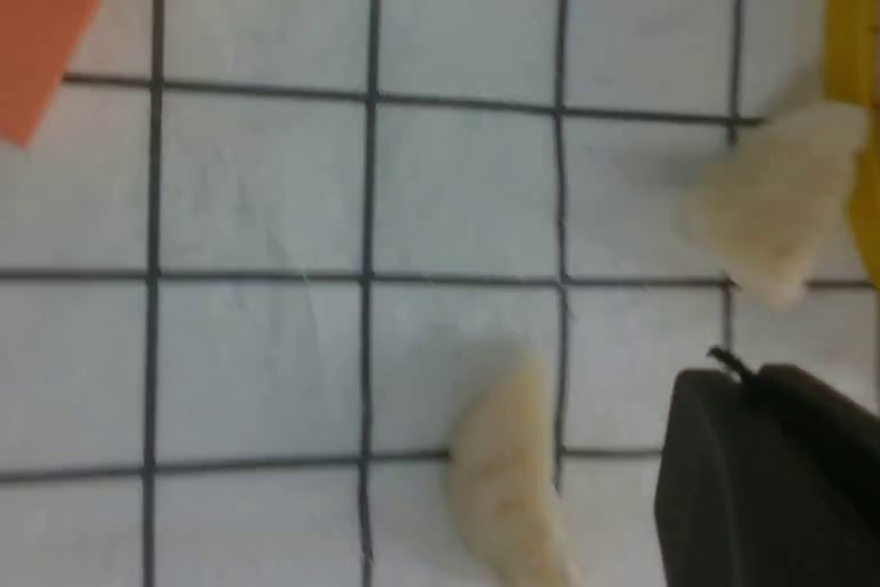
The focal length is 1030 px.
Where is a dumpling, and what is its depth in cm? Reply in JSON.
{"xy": [499, 481], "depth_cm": 23.9}
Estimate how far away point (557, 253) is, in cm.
25.3
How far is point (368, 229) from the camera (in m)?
0.238
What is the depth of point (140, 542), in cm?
22.3
